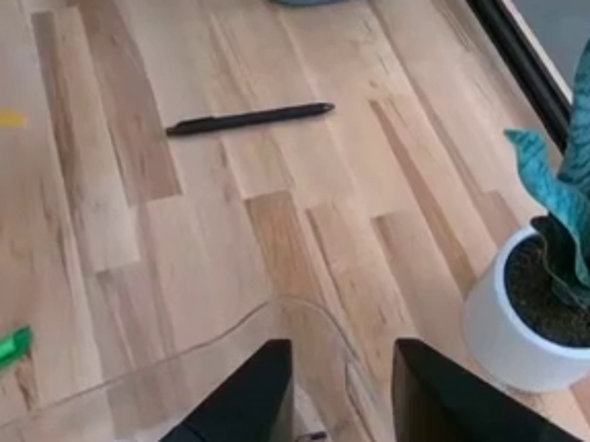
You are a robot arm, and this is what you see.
the depth at point 227,66 in cm? Don't use digits.
=> Sixty centimetres.
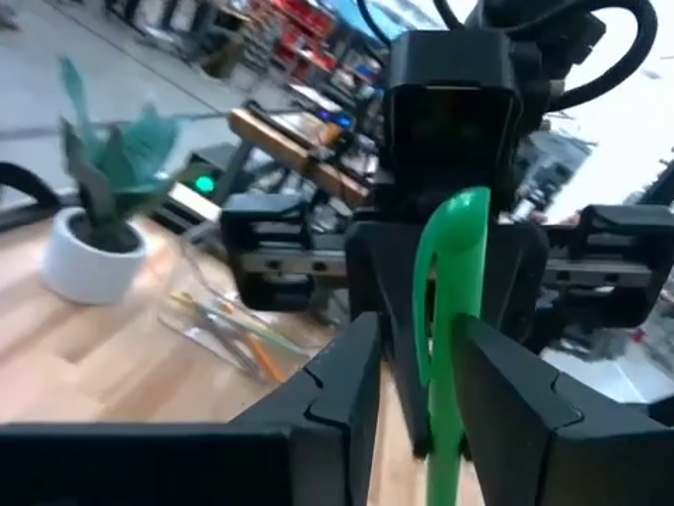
the depth at point 641,122 in cm? Don't use digits.
=> Three hundred sixty-four centimetres.
